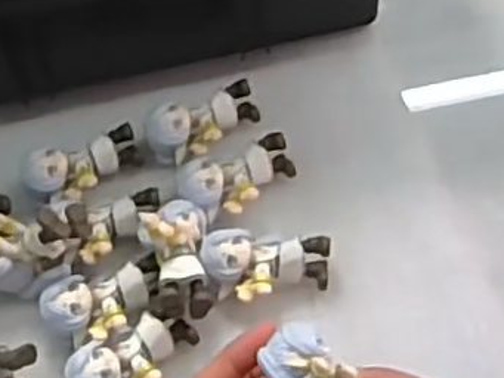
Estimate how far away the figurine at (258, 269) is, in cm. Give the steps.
Edge pixels: (201, 260), (329, 270)
Real span ≈ 6.3 cm
Apparent span = √((329 - 201)² + (270 - 260)²) = 128 px
Focal length ≈ 910 px
Depth = focal length · real span / apparent span = 910 · 6.3 / 128 = 44.8 cm
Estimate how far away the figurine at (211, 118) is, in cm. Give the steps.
Edge pixels: (148, 144), (256, 106)
Real span ≈ 6.3 cm
Apparent span = √((256 - 148)² + (144 - 106)²) = 114 px
Depth = focal length · real span / apparent span = 910 · 6.3 / 114 = 50.3 cm
